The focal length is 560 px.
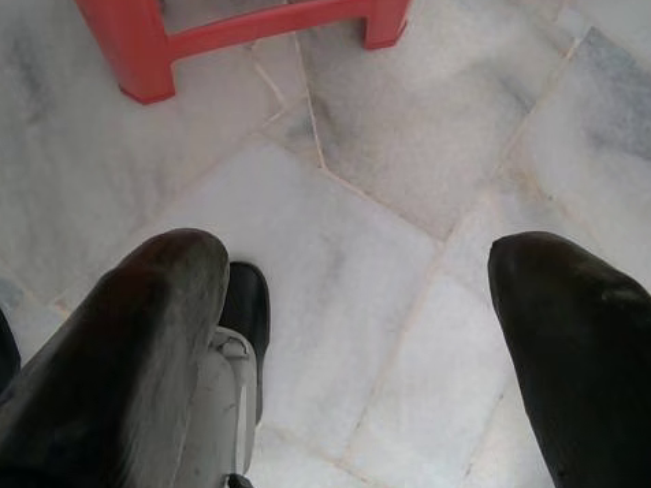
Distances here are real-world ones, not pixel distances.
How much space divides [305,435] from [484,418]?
0.221 m

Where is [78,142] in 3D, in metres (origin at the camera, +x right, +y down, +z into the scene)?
(-0.283, -0.116, 0.615)

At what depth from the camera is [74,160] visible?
0.616 meters

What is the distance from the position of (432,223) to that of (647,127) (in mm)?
310

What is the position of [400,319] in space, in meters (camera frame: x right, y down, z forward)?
(0.089, 0.090, 0.666)

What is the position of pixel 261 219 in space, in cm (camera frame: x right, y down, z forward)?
(-7.5, -2.9, 64.2)

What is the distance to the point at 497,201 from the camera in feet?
2.215

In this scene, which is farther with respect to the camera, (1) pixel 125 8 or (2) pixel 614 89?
(2) pixel 614 89

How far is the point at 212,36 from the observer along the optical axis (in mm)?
511

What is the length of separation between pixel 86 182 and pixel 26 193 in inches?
2.68

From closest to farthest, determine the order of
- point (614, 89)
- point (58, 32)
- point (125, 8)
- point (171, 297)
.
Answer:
point (171, 297) < point (125, 8) < point (58, 32) < point (614, 89)

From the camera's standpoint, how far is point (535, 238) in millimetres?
96

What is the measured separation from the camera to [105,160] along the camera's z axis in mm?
619

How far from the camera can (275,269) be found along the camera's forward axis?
0.646 m

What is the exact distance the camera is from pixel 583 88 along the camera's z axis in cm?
68.4

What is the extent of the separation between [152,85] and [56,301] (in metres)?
0.269

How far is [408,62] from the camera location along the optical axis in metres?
0.656

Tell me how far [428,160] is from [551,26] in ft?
0.772

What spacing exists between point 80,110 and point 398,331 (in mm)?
454

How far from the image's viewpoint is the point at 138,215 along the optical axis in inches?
24.64

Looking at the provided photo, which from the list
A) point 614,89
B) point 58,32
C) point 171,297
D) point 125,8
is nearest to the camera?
point 171,297

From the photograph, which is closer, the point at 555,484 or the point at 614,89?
the point at 555,484

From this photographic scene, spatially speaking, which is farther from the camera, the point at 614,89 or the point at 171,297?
the point at 614,89
